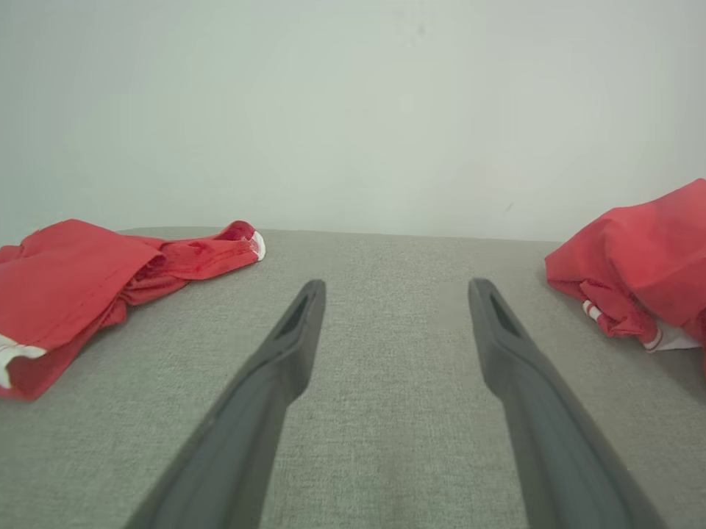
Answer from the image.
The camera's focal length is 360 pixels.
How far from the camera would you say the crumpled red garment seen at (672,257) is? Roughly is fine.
Roughly 9 in

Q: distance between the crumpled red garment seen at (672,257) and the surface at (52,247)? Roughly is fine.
Roughly 19 in

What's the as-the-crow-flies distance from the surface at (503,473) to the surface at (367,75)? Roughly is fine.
Roughly 21 in

